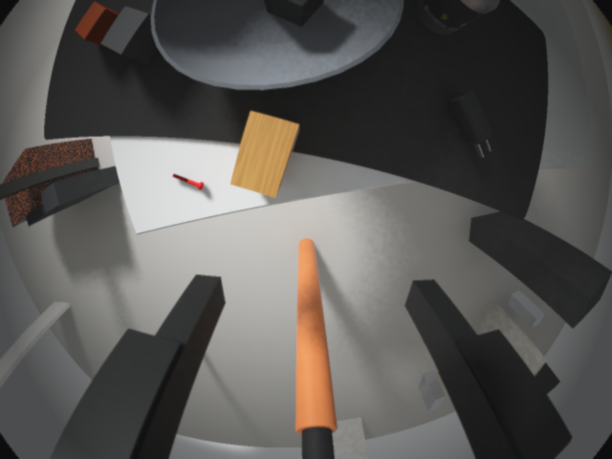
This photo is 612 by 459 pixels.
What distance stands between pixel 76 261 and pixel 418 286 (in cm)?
239.5

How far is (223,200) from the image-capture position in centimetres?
19.7

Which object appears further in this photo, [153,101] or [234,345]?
[234,345]

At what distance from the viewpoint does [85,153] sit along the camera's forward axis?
89.3 centimetres

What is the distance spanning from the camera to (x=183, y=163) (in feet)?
0.600

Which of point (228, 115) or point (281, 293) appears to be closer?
point (228, 115)

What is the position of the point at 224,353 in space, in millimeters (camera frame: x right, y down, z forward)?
(-658, 997, 1573)

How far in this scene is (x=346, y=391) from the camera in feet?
5.998

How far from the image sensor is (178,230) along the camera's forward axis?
3.893ft

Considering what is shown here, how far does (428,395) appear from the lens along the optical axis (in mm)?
1621

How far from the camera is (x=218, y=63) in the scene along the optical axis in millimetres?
132

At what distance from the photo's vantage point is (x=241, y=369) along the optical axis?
1.656 metres

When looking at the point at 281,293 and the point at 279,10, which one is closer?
the point at 279,10

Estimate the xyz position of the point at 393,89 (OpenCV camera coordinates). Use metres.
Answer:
(0.075, -0.121, 0.161)

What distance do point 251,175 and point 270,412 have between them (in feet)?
9.379

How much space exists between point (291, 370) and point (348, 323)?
2.307 feet

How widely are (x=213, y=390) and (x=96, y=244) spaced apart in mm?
1799
